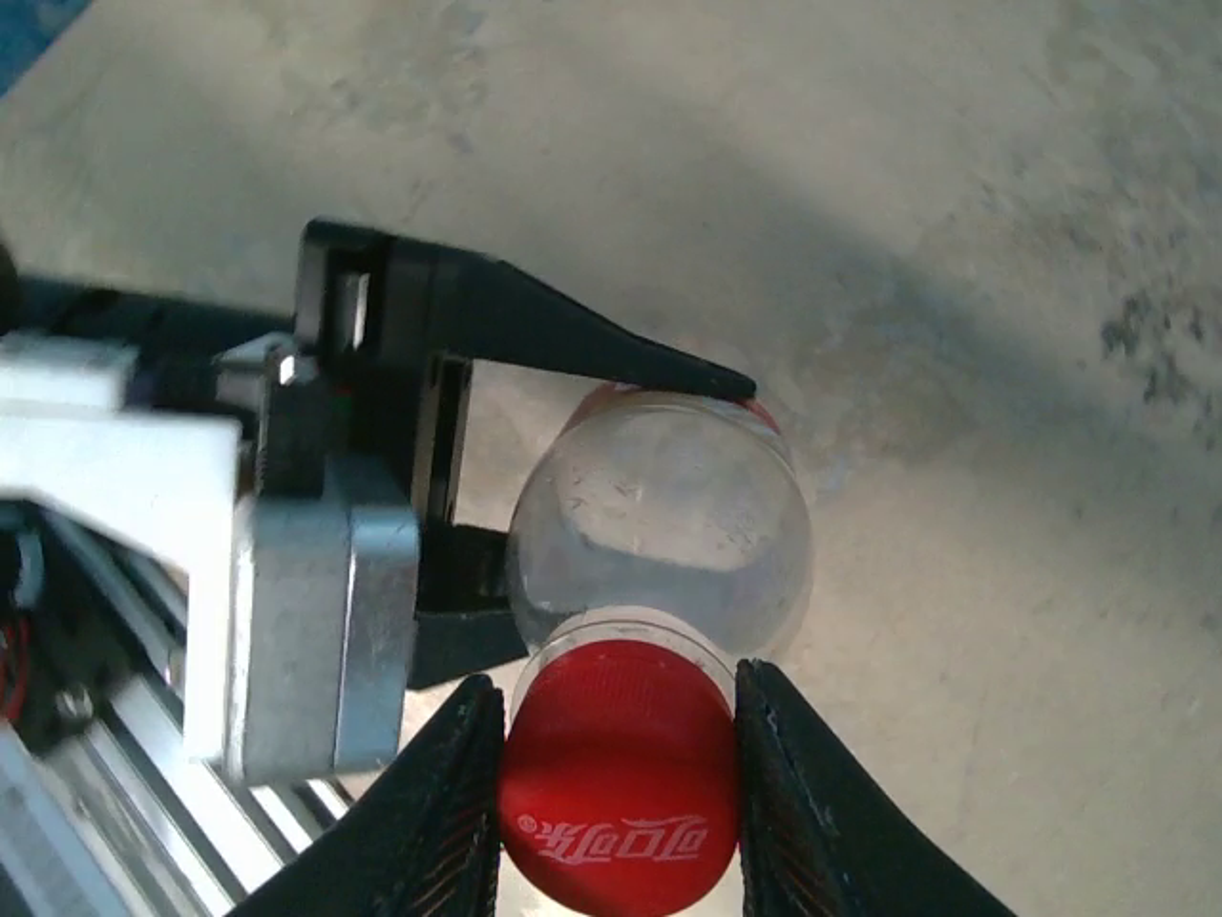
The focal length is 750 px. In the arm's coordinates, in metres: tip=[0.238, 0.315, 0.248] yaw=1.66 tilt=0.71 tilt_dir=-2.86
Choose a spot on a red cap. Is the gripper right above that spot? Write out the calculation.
Red cap: at (617, 768)
Spot straight below the gripper: (622, 709)
Offset right in the image ≈ 0.002 m
Offset up in the image ≈ -0.005 m
Image right, in the arm's axes = (cos(yaw), sin(yaw)) = (cos(1.66), sin(1.66)) = (-0.089, 0.996)
Image up, in the arm's axes = (-sin(yaw), cos(yaw)) = (-0.996, -0.089)
Move = offset right × image right + offset up × image up = 0.002 × (-0.089, 0.996) + (-0.005) × (-0.996, -0.089) = (0.005, 0.002) m
Target = tip + move = (0.238, 0.315) + (0.005, 0.002) = (0.243, 0.317) m
Length of the move = √(0.005² + 0.002²) = 0.005 m
Lined up (within 0.02 m)? 0.005 < 0.02, so yes
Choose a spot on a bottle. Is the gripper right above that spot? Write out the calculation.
Bottle: at (659, 553)
Spot straight below the gripper: (622, 709)
Offset right in the image ≈ 0.000 m
Offset up in the image ≈ 0.023 m
Image right, in the arm's axes = (cos(yaw), sin(yaw)) = (cos(1.66), sin(1.66)) = (-0.089, 0.996)
Image up, in the arm's axes = (-sin(yaw), cos(yaw)) = (-0.996, -0.089)
Move = offset right × image right + offset up × image up = 0.000 × (-0.089, 0.996) + 0.023 × (-0.996, -0.089) = (-0.023, -0.002) m
Target = tip + move = (0.238, 0.315) + (-0.023, -0.002) = (0.215, 0.313) m
Length of the move = √((-0.023)² + (-0.002)²) = 0.023 m
Lined up (within 0.02 m)? 0.023 ≥ 0.02, so no
